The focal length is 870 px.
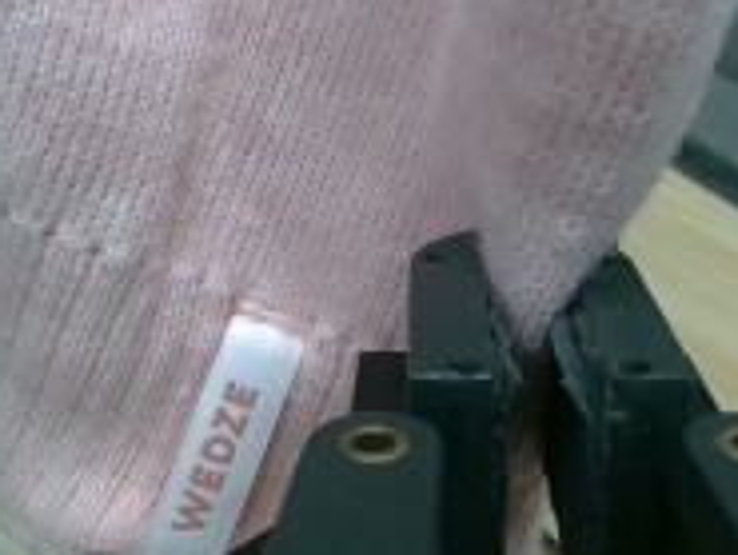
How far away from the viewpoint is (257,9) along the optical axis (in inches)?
4.80

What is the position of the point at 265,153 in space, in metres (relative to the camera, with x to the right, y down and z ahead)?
(-0.015, -0.019, 0.132)

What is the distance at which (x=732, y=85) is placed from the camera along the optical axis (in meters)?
1.46

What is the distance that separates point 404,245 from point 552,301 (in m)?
0.04

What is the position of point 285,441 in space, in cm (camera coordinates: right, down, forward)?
(-1.4, 2.7, 14.7)

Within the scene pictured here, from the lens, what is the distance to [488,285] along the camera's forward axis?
9.6 centimetres

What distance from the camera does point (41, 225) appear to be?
0.428ft

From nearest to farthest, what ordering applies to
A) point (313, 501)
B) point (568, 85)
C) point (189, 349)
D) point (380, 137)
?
point (313, 501) → point (568, 85) → point (380, 137) → point (189, 349)

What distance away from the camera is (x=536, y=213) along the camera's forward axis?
0.301ft

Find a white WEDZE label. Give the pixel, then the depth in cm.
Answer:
(233, 449), 14.6 cm

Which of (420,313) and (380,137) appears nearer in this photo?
(420,313)

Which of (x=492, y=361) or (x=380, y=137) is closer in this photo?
(x=492, y=361)

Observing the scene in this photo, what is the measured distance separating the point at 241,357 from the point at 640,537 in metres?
0.08

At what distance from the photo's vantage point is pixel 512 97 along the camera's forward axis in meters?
0.09

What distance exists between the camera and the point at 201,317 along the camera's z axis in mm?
142

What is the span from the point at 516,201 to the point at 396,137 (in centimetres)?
3.3

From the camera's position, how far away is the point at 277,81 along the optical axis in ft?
0.41

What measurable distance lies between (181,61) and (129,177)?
1.9cm
